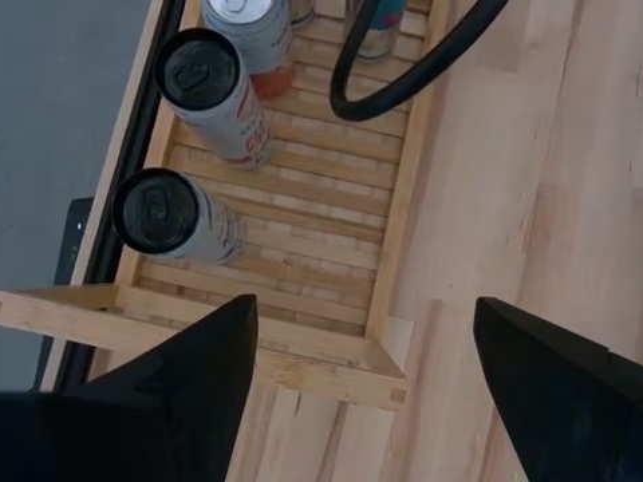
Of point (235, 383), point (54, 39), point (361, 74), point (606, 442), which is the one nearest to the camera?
point (606, 442)

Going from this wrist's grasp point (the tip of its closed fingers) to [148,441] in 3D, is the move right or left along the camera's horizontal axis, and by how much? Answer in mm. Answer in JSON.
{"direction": "left", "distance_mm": 36}

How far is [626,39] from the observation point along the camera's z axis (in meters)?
0.436

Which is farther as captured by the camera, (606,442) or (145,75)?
(145,75)

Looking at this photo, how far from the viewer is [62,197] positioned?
1238mm

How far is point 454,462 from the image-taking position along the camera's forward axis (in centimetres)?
40.3

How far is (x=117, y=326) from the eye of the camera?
25.6cm

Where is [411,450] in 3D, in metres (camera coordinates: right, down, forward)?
(0.086, 0.199, 0.405)

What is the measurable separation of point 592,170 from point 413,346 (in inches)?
9.96

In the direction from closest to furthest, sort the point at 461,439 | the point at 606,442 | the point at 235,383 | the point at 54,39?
the point at 606,442 → the point at 235,383 → the point at 461,439 → the point at 54,39

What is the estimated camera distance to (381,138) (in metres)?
0.430

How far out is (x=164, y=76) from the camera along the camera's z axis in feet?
0.916

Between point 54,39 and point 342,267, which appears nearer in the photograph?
point 342,267

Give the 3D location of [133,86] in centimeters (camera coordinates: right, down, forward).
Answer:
(-18.2, -15.0, 42.7)

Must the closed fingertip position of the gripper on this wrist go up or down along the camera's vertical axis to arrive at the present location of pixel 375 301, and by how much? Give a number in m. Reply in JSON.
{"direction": "down", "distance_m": 0.037}

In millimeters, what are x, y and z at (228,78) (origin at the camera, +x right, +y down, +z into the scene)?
(-59, -103, 278)

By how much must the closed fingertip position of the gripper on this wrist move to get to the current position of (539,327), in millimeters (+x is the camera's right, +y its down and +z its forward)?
(30, -3, -24)

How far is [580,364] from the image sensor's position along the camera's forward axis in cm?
6.9

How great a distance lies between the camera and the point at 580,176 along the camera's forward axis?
1.393 ft

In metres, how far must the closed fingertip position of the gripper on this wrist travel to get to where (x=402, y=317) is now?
0.319

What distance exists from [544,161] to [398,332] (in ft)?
0.741

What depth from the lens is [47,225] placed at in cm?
123.1

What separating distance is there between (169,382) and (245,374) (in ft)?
0.105

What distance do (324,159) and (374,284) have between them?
131 mm

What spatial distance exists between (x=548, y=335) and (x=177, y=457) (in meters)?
0.068

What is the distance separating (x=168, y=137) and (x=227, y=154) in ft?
0.309
